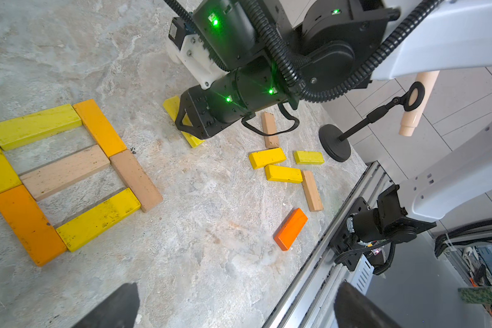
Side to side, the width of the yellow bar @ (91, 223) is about 3cm.
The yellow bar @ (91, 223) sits 25cm from the camera.
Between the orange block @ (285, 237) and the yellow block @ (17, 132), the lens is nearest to the yellow block.
